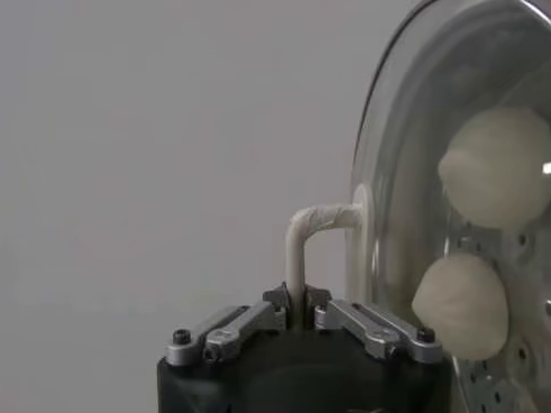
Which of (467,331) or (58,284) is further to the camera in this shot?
(58,284)

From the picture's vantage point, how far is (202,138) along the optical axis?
562 mm

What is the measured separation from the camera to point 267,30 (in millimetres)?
588

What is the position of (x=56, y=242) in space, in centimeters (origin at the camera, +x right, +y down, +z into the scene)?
(-32.3, 5.4, 53.9)

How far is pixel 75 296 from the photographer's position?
1.742 ft

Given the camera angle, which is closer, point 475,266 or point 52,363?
point 475,266

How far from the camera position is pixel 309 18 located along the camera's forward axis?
1.946 ft

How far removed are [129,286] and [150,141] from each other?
21.7 cm

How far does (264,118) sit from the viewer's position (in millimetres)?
569

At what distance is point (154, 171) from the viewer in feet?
1.815

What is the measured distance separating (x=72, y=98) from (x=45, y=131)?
0.065m

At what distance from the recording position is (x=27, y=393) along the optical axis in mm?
513

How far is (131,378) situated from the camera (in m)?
0.517

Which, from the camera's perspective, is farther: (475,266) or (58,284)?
(58,284)

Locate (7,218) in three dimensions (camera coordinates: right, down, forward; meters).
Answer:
(-0.399, 0.018, 0.541)

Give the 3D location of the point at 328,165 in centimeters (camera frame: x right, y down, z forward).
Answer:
(8.0, -6.2, 56.4)

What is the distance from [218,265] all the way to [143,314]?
0.420 ft

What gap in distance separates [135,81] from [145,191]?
17.4cm

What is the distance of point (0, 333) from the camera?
1.711 feet

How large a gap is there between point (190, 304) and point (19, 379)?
26.2cm

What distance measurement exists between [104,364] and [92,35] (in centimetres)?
50.0
